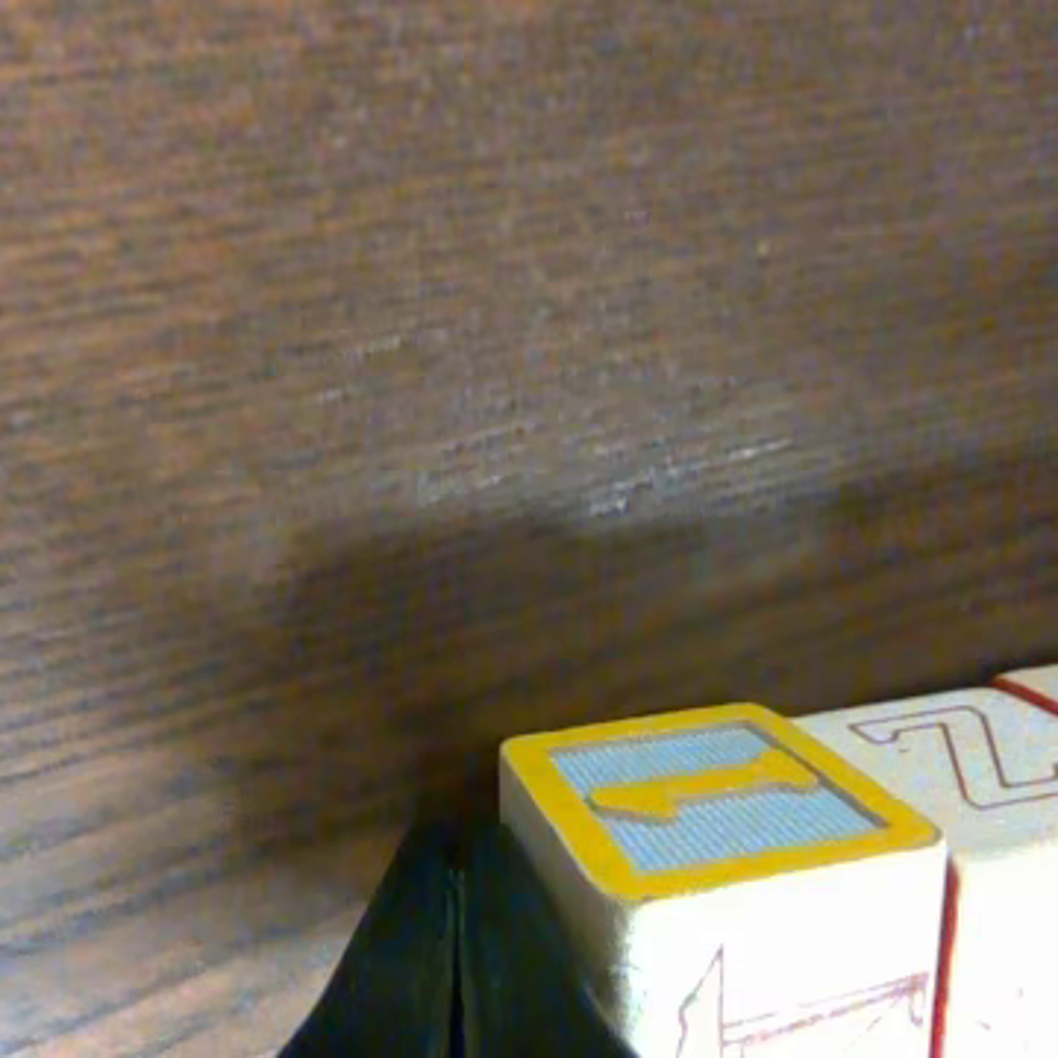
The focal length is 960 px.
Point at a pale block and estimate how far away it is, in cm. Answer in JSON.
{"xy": [742, 868], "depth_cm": 7.3}
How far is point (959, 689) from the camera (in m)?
0.113
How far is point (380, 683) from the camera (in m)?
0.092
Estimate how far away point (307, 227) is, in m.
0.082
